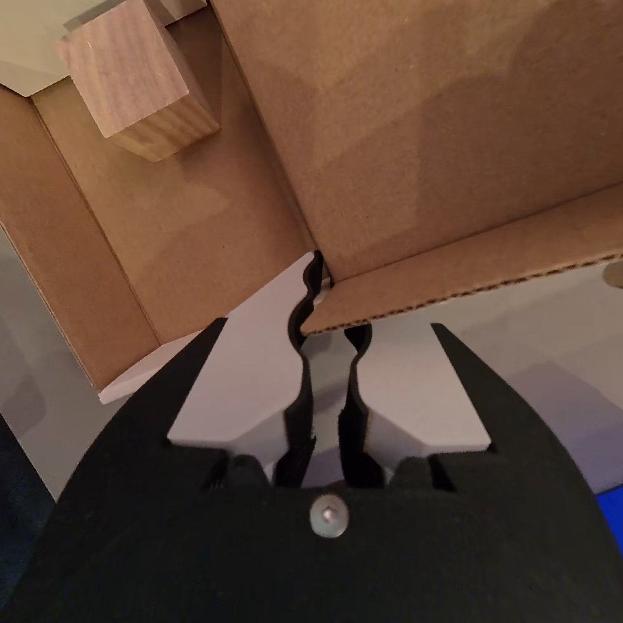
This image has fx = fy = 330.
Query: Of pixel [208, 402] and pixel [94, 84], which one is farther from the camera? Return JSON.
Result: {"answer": "pixel [94, 84]"}
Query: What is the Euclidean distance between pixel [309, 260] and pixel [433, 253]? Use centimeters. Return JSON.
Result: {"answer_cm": 4.6}
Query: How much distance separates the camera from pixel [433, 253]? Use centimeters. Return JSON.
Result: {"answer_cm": 9.3}
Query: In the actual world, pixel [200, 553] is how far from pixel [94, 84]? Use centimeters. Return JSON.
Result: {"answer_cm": 16.0}
